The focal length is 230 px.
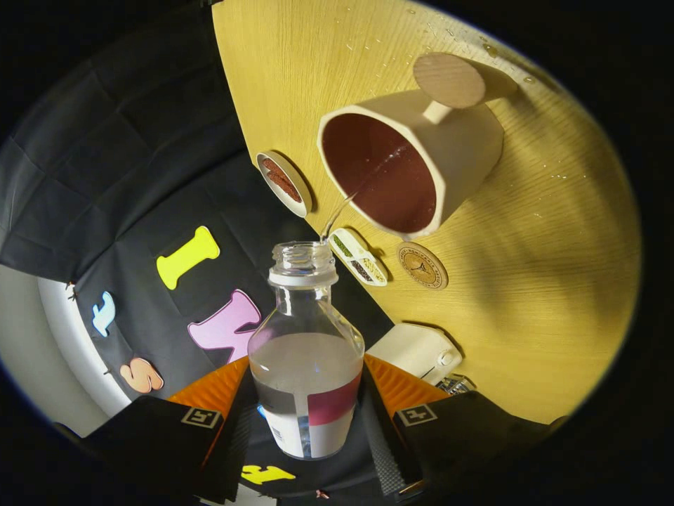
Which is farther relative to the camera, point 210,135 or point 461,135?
point 210,135

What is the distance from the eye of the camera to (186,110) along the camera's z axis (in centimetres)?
55.7

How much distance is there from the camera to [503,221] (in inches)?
6.15

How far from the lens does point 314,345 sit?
0.316 feet

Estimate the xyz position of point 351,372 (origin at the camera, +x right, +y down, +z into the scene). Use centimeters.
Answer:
(0.8, 6.6, 9.7)

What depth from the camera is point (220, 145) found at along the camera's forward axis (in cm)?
80.1

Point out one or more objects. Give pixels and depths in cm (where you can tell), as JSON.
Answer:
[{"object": "small round dish", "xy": [283, 185]}, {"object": "cup", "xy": [417, 165]}, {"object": "bottle", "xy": [306, 365], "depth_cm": 9.1}, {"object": "dark booth wall", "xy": [122, 176]}, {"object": "round brown coaster", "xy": [422, 265], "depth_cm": 31.8}, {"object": "table", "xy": [558, 281]}]

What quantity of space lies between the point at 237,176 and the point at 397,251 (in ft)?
2.750

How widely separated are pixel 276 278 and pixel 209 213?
2.968 ft

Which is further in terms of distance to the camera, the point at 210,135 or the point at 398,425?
the point at 210,135

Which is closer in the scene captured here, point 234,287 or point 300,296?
point 300,296

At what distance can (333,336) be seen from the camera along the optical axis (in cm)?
10.2

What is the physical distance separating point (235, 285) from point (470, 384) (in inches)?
32.86

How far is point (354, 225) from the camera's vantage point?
0.435m

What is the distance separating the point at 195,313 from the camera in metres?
0.714

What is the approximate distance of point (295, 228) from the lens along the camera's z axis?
2.738ft

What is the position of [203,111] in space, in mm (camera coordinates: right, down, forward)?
(-489, -641, 610)

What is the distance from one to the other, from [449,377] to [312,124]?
2.437 ft
